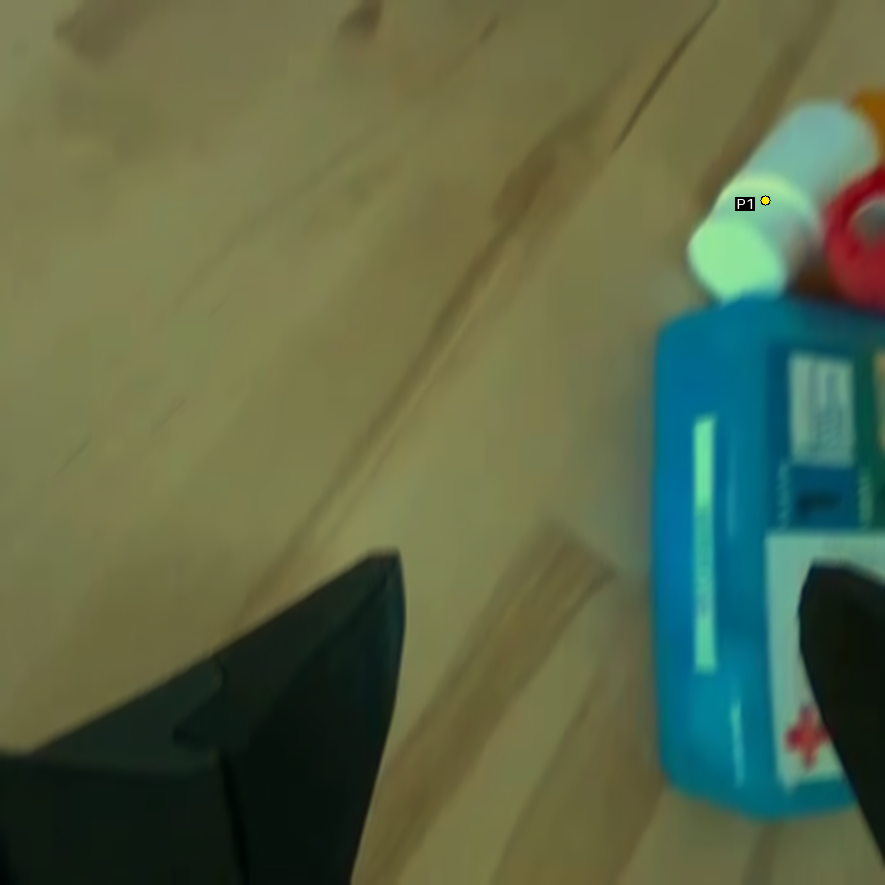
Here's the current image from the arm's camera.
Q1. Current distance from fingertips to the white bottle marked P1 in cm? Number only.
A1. 18.5

